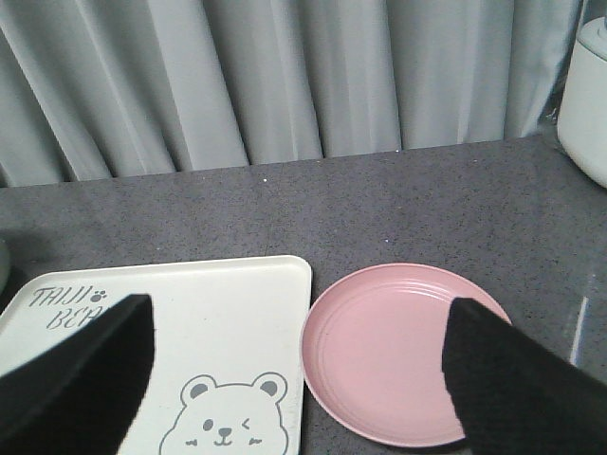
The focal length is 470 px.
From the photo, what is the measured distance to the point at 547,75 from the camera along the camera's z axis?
0.673 m

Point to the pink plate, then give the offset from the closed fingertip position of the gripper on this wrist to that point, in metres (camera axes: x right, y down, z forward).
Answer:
(398,352), offset (0.092, 0.104, 0.332)

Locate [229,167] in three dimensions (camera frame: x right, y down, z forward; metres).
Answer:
(-0.125, -0.078, 0.803)

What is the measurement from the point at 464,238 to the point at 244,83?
39.7 centimetres

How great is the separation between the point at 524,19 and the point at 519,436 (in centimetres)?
68.5

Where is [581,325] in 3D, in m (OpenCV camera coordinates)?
(0.268, 0.108, 0.456)

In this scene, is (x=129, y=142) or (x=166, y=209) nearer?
(x=166, y=209)

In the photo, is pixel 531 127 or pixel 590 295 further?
pixel 531 127

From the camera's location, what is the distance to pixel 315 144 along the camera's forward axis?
77.0 cm

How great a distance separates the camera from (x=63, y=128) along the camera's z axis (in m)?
0.774

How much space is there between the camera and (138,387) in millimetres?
109

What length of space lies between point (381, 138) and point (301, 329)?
39.5 centimetres

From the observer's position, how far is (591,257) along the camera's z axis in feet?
1.711

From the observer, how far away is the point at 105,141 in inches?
31.98

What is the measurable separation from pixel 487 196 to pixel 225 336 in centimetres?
38.7

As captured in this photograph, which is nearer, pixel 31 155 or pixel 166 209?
pixel 166 209

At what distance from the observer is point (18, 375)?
0.078m

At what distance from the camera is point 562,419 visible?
0.241 ft

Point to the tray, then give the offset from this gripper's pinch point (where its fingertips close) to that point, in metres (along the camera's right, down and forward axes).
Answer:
[229,303], offset (-0.085, 0.074, 0.420)
